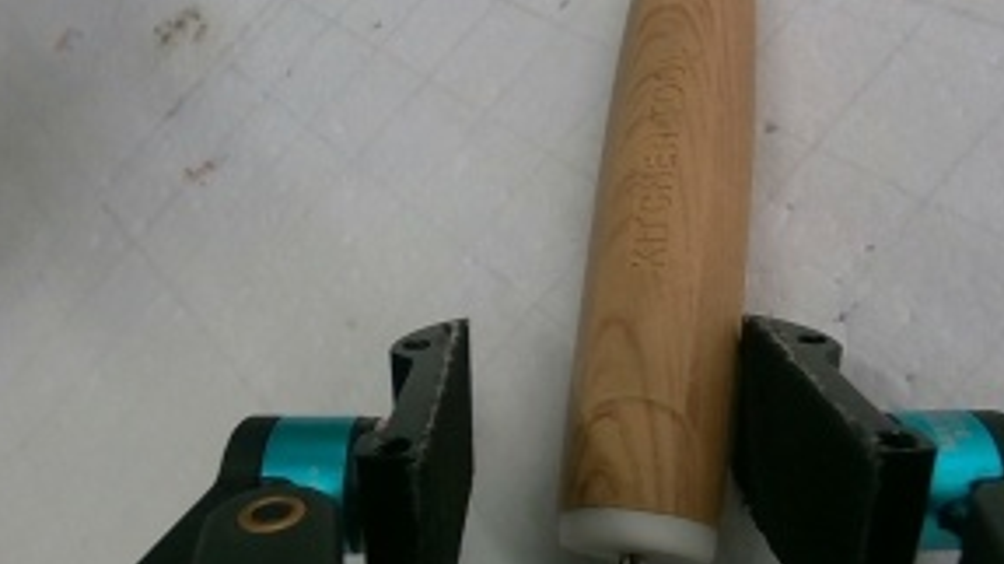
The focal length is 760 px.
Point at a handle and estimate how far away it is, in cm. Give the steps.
Pixel: (669, 236)
Edges: (594, 237), (744, 252)
Size in pixels = √((744 - 594)² + (252 - 237)²) = 151 px
True size ≈ 2.3 cm
Depth = focal length × true size / size in pixels = 760 × 2.3 / 151 = 11.6 cm
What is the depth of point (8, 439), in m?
0.173
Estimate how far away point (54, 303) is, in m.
0.186
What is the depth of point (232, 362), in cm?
15.5
